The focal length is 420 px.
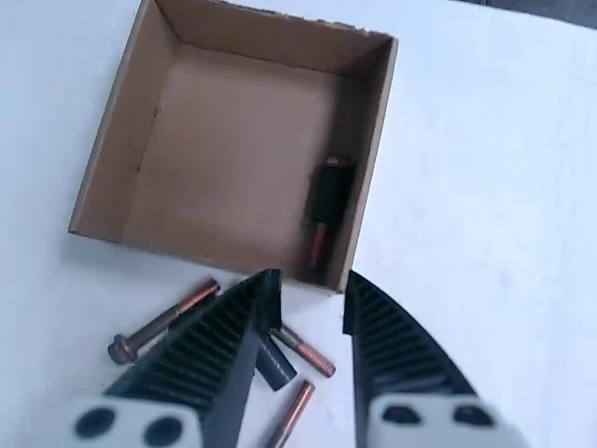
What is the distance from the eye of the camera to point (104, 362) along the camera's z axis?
255 mm

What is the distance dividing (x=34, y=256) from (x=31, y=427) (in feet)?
0.338

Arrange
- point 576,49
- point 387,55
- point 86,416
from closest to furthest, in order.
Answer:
point 86,416
point 387,55
point 576,49

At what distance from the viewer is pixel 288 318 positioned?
0.849ft

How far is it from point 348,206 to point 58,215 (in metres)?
0.185

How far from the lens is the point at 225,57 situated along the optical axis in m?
0.287

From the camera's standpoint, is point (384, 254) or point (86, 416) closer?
point (86, 416)

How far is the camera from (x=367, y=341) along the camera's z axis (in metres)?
0.101

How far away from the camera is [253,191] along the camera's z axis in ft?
0.887

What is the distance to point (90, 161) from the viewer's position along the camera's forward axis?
0.767 feet

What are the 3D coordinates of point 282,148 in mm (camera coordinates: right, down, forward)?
(-16, -50, 275)

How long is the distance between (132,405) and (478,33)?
0.308m

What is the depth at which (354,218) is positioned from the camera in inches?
8.61

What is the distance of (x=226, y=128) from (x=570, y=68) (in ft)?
0.773

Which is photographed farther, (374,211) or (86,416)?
(374,211)

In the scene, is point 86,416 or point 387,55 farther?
point 387,55

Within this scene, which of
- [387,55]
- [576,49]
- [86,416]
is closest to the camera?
[86,416]

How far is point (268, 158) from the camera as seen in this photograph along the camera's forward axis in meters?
0.274

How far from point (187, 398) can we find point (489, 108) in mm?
269

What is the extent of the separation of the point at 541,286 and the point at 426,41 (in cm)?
17.7

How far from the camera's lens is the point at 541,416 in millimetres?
250

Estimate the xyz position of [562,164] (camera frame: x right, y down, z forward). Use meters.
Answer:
(0.166, -0.039, 0.274)

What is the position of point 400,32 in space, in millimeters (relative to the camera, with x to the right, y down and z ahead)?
(65, -132, 291)
